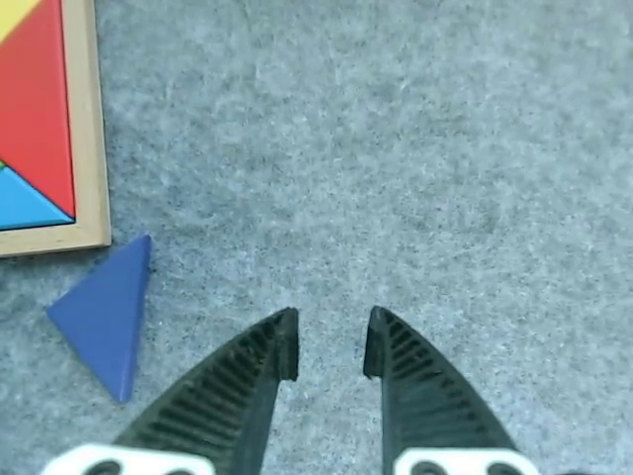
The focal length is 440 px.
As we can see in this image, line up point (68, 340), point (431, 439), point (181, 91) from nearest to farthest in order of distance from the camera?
1. point (431, 439)
2. point (68, 340)
3. point (181, 91)

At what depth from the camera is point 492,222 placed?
19.0cm

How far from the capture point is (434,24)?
0.648ft

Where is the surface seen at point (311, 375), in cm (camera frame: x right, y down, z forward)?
(-0.6, 5.6, 18.1)

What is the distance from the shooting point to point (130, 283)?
0.567 ft

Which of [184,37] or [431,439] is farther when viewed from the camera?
[184,37]

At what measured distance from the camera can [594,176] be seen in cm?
19.5

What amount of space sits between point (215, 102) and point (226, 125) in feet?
0.036

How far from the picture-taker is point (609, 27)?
0.664ft

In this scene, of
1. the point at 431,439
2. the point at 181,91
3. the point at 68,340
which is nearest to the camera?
the point at 431,439

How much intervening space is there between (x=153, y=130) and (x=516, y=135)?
0.155 meters

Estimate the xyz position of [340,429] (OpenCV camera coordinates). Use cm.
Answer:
(0.6, 7.7, 17.9)

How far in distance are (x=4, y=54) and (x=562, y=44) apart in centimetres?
23.6

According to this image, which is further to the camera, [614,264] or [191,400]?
[614,264]

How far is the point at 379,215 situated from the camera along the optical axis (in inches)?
7.44

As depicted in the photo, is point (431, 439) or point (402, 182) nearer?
point (431, 439)

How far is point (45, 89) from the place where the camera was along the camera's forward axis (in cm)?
17.8

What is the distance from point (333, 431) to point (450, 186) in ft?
0.368

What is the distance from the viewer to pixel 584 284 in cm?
18.9

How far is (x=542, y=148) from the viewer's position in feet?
0.639

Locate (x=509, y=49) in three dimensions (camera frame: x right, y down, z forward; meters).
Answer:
(0.081, -0.083, 0.198)

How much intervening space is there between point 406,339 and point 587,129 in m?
0.146

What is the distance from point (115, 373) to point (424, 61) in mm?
179
